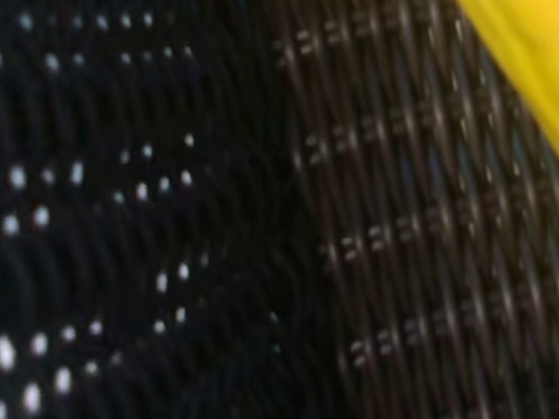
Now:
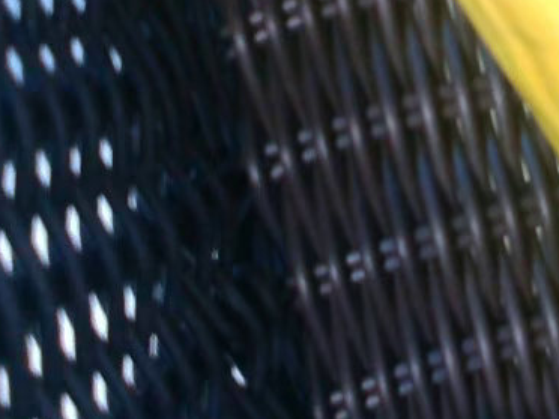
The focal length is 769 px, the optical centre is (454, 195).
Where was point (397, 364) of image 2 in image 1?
[407, 319]
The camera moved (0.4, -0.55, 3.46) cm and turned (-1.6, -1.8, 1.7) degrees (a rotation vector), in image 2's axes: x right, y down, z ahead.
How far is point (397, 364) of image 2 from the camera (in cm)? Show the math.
In image 1: (407, 319)
Lens distortion: small
With the camera's turn undone = (407, 319) rotated by (1.6, 1.8, -1.7) degrees = (435, 298)
Shift in y = 298 - 364 = -66 px
Pixels from centre = 298 - 195 = 103 px
Depth = (focal length * move down - pixels from centre * move ahead) / shift = (769 * (-0.55) - 103 * 3.46) / (-66) = (-422.95 - 356.38) / (-66) = -779.33 / (-66) = 11.8 cm
